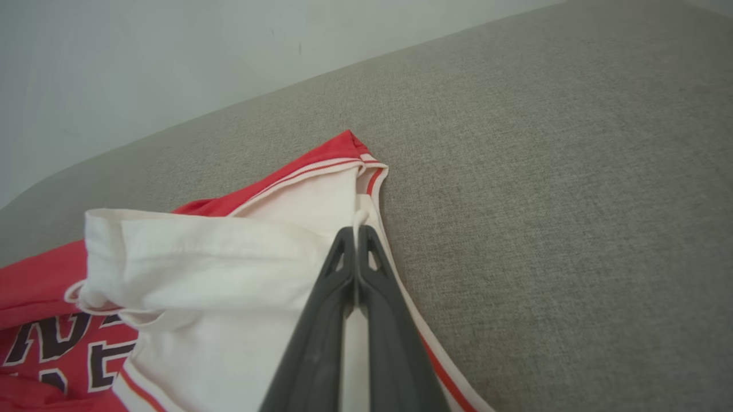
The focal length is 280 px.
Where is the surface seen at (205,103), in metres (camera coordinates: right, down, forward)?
(-0.313, -0.196, 0.545)

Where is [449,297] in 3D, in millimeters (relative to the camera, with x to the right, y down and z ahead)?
(36, 41, 121)

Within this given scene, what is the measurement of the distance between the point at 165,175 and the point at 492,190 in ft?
0.91

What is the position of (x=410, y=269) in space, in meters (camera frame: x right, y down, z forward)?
(0.021, 0.031, 0.133)

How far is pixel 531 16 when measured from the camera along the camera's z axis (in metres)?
0.28

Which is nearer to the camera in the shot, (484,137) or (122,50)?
(484,137)

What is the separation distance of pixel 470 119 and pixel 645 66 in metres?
0.12

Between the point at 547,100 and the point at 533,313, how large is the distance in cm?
14.0

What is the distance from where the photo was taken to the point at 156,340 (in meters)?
0.13

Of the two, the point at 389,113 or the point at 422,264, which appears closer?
the point at 422,264

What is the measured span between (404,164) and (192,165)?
19.8 cm

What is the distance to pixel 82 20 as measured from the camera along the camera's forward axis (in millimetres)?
435

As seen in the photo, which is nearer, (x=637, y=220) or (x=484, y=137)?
(x=637, y=220)

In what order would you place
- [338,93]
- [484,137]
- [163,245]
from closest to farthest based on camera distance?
[163,245]
[484,137]
[338,93]

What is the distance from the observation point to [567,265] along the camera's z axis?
0.12 metres

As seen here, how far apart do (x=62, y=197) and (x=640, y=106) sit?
53.0cm

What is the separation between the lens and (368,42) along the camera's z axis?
46.9 centimetres

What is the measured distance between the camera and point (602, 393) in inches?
3.56

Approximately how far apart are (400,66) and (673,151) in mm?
213

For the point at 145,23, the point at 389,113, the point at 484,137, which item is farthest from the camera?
the point at 145,23

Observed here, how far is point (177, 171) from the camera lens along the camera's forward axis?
10.02 inches

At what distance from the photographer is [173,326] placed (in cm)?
12.9

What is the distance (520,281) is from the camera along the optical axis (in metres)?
0.12
